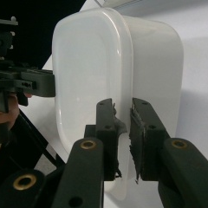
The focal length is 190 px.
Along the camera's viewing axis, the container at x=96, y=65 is 13.3 cm out.
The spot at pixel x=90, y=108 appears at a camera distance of 15.7 cm.
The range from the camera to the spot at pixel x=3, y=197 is 4.9 cm.
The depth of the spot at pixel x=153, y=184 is 16.3 cm.
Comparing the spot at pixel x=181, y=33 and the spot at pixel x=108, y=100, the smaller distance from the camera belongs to the spot at pixel x=108, y=100.
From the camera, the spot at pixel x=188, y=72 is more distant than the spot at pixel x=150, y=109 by 10.0 cm.
